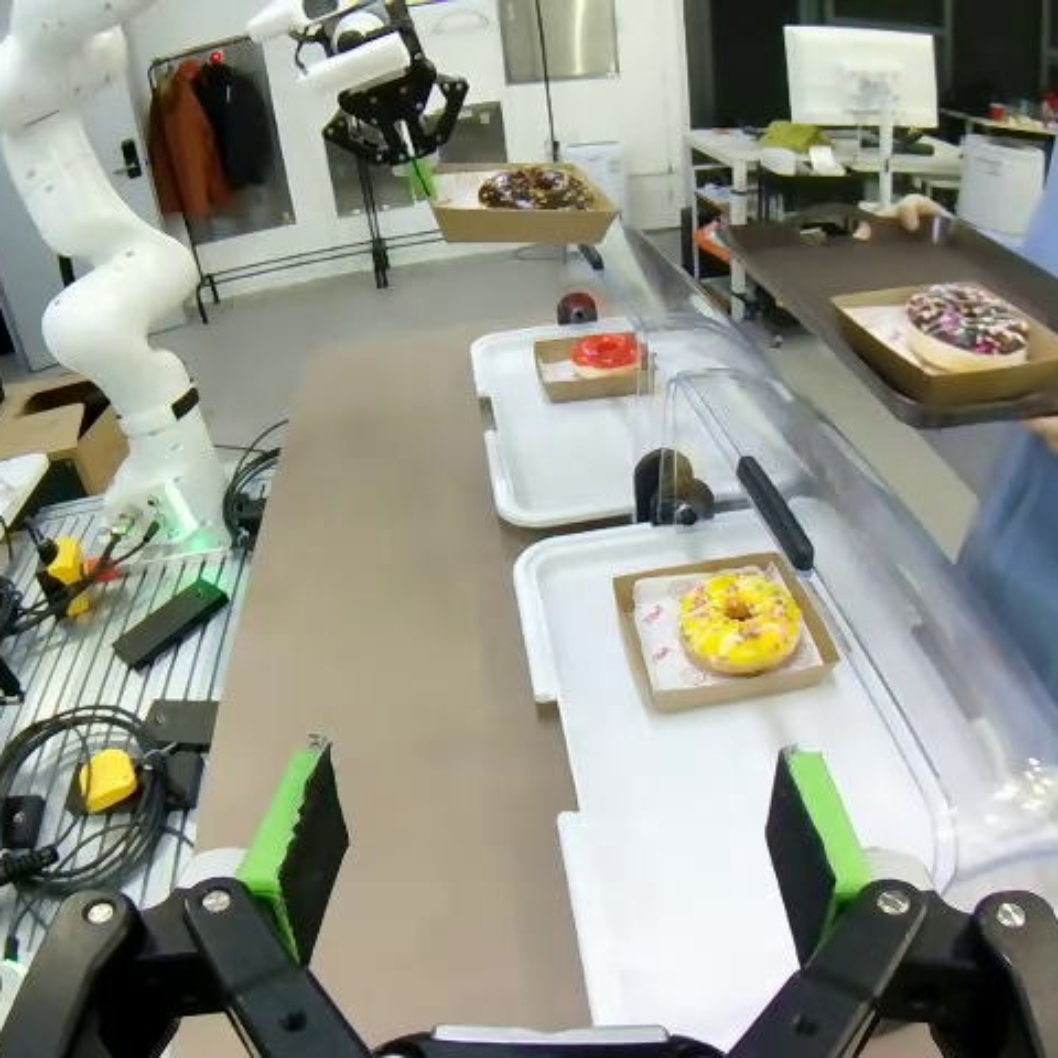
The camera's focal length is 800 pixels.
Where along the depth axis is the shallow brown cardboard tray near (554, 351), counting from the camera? 102.8 centimetres
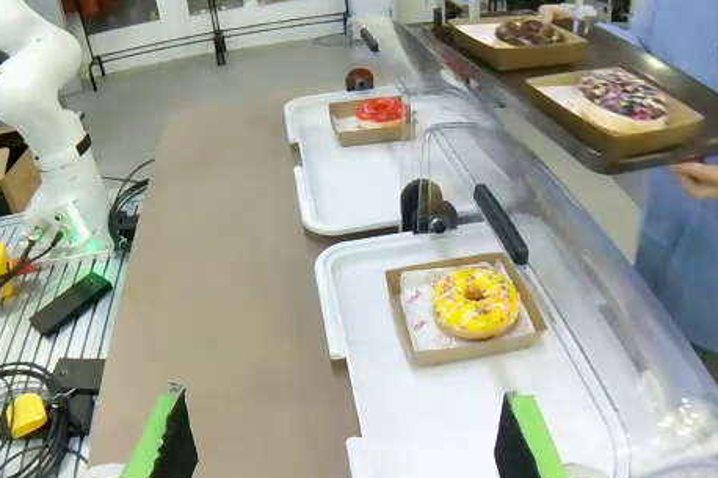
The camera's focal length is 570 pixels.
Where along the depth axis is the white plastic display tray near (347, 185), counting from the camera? 83.8 centimetres
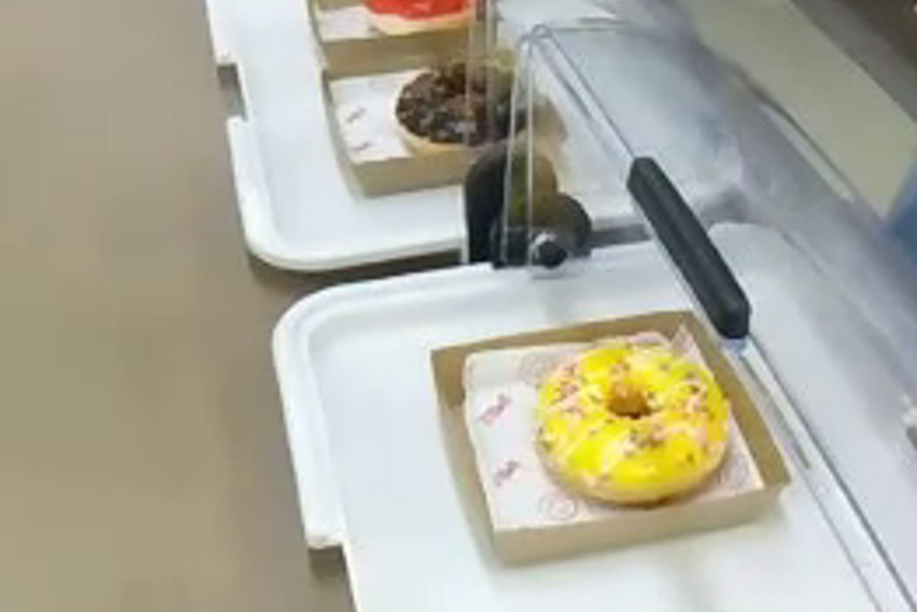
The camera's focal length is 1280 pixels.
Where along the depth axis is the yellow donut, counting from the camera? 57.8 centimetres
